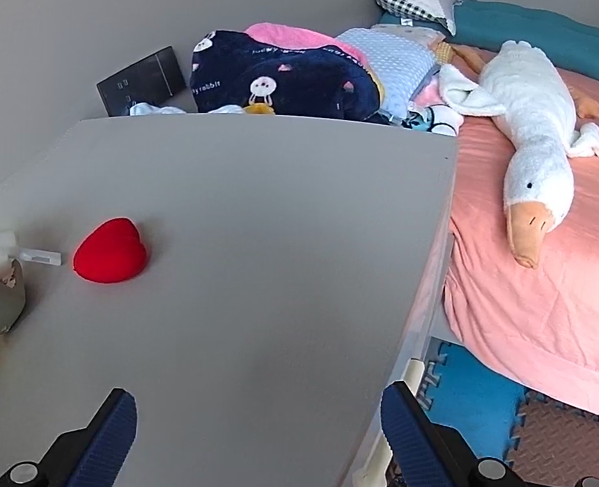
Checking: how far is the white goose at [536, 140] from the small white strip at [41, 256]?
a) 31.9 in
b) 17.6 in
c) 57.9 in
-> a) 31.9 in
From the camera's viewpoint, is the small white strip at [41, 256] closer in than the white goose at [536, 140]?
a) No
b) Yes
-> b) Yes
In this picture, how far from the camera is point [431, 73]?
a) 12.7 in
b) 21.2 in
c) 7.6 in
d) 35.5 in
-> d) 35.5 in
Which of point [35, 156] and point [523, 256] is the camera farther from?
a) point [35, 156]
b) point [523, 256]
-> b) point [523, 256]
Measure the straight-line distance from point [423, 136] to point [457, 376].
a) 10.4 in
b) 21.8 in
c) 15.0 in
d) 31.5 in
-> d) 31.5 in
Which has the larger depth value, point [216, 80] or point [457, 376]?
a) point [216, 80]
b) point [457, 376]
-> b) point [457, 376]
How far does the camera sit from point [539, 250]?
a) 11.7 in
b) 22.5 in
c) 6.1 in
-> b) 22.5 in
